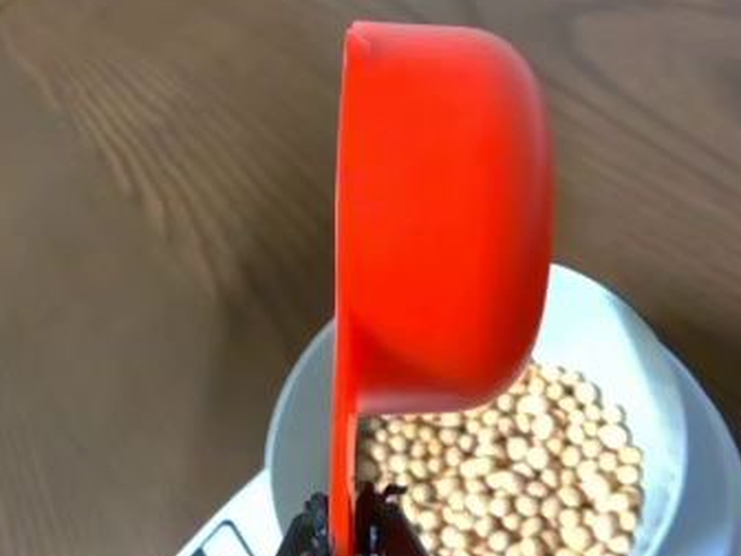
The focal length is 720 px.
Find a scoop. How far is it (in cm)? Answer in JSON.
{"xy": [446, 179], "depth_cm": 8.2}
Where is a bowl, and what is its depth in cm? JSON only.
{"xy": [596, 340], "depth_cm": 21.2}
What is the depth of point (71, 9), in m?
0.697
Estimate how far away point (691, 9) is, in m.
0.363
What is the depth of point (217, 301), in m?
0.396
